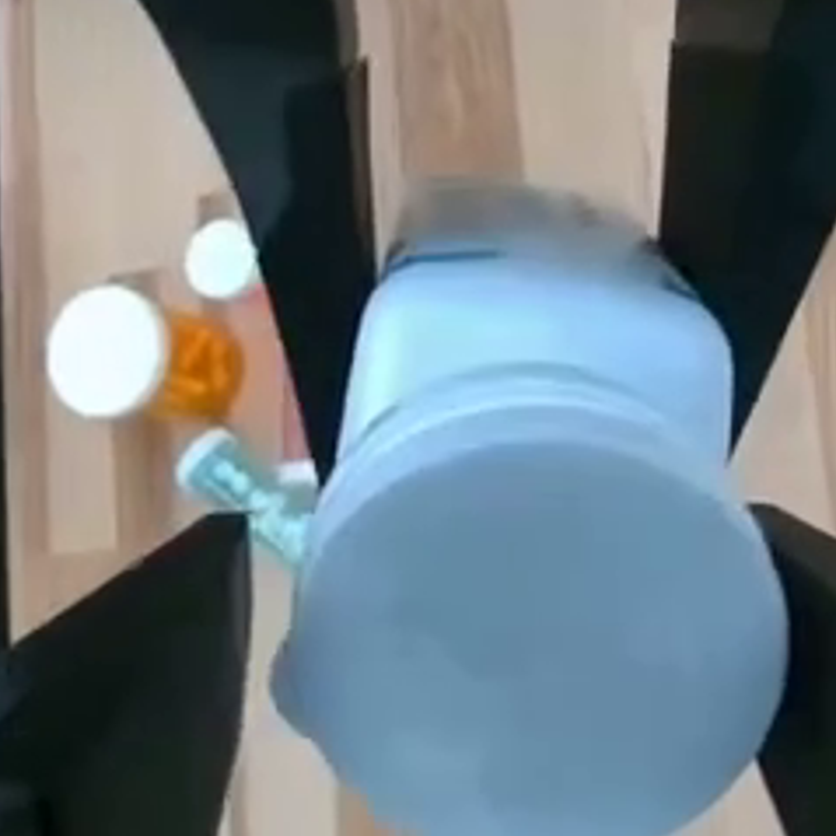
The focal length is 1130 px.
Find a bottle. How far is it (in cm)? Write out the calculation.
Pixel: (533, 645)
Edge pixels: (329, 477), (776, 592)
Size in pixels = sqrt((776 - 329)^2 + (592 - 477)^2) = 462 px
Actual size ≈ 3.6 cm
Distance = focal length * actual size / size in pixels = 1130 * 3.6 / 462 = 8.8 cm
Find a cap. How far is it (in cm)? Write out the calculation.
Pixel: (106, 337)
Edge pixels: (108, 285), (108, 418)
Size in pixels = 418 - 285 = 133 px
Actual size ≈ 4.5 cm
Distance = focal length * actual size / size in pixels = 1130 * 4.5 / 133 = 38.2 cm
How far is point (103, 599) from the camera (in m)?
0.08
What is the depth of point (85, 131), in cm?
47.6
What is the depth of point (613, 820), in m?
0.09
